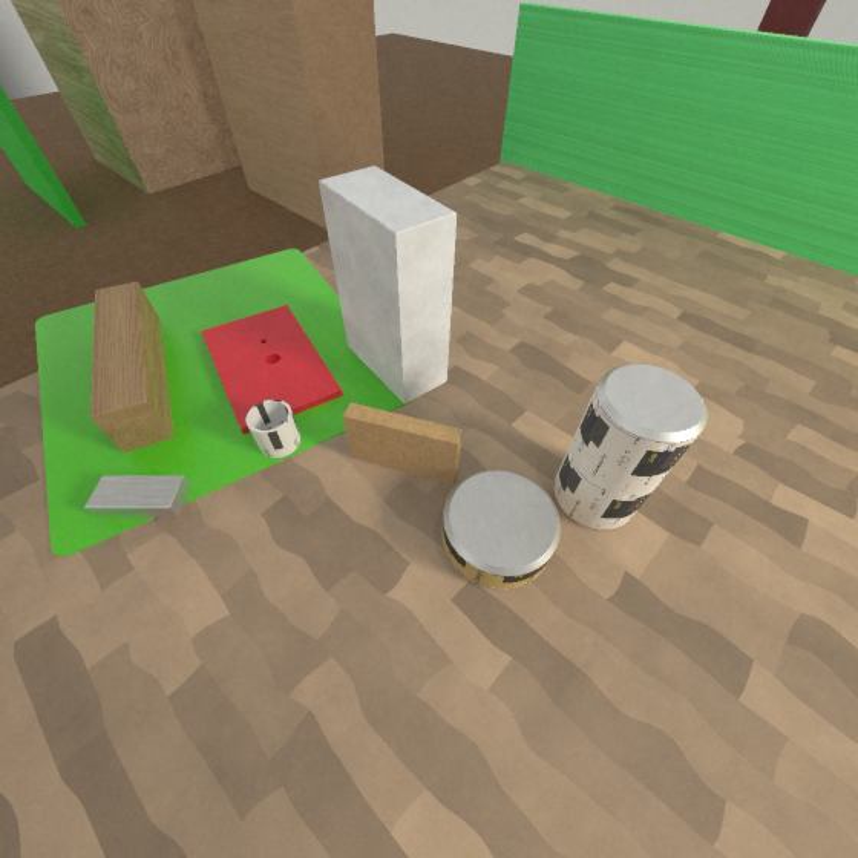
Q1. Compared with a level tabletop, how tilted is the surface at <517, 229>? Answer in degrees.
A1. ~0 deg

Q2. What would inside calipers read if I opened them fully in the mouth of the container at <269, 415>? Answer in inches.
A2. ~1.3 in

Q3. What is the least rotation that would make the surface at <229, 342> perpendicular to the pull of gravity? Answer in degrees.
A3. ~0 deg

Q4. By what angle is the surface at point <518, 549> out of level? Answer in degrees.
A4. ~0 deg

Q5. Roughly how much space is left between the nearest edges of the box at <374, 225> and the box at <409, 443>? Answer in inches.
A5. ~2.3 in

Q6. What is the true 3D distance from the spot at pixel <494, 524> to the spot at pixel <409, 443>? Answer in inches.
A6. ~3.5 in

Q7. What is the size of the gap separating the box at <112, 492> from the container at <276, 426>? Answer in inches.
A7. ~2.4 in

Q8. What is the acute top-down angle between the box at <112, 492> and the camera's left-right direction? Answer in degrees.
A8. ~0 deg

